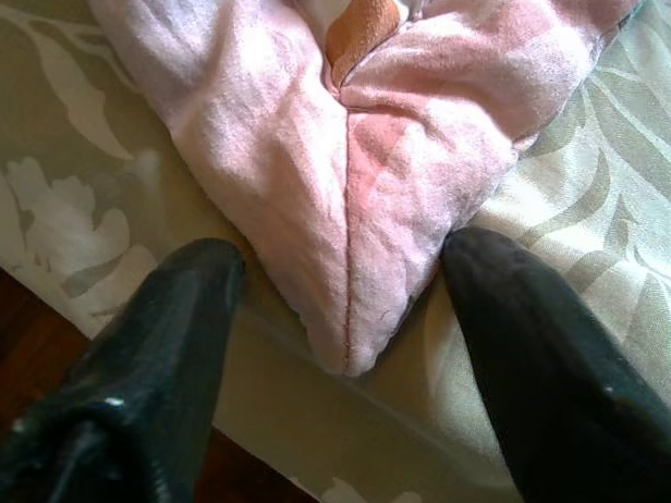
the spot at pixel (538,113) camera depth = 0.094 metres
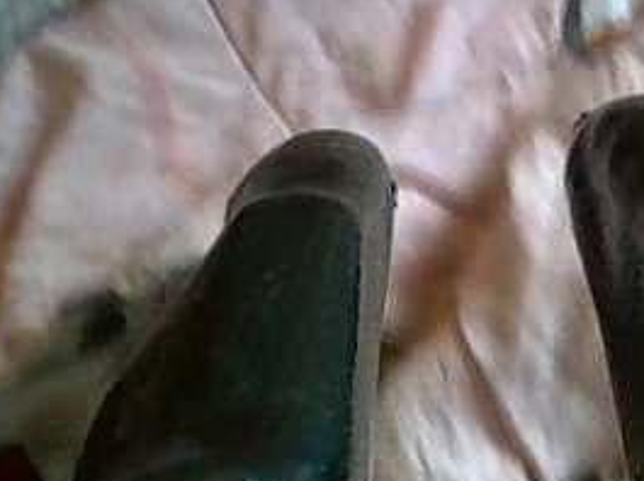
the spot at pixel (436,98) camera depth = 0.390 metres
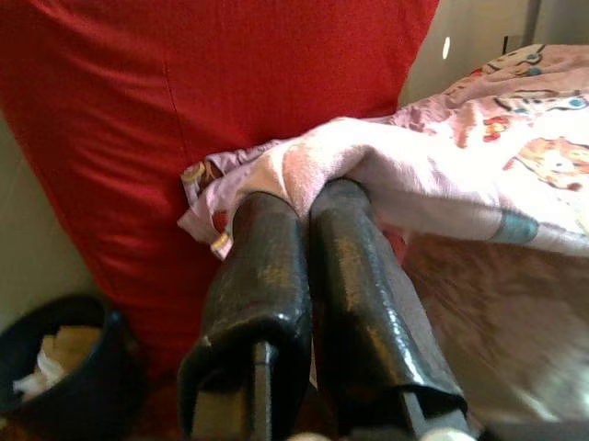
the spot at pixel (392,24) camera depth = 0.825 metres
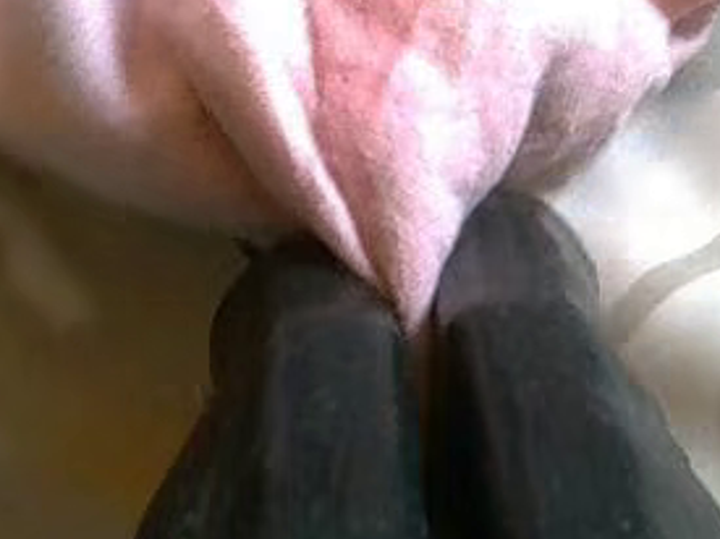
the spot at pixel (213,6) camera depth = 0.081 metres
